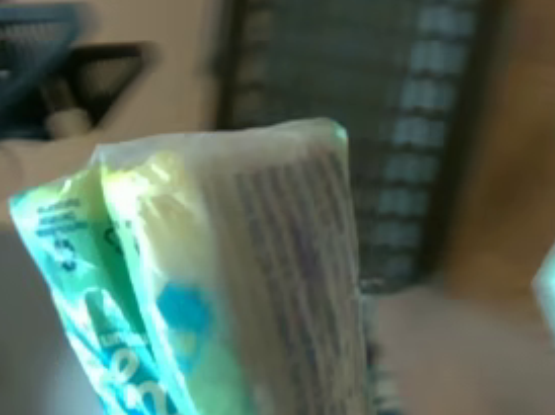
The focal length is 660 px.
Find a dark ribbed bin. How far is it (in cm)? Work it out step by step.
Position in the image: (357, 15)
Edge pixels: (221, 80), (470, 128)
Span in the image = √((470 - 221)² + (128 - 80)²) = 254 px
Actual span ≈ 25.3 cm
Depth = focal length · actual span / span in the image = 660 · 25.3 / 254 = 65.7 cm
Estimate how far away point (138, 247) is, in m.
0.07
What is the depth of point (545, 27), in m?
0.55
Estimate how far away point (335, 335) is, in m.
0.08
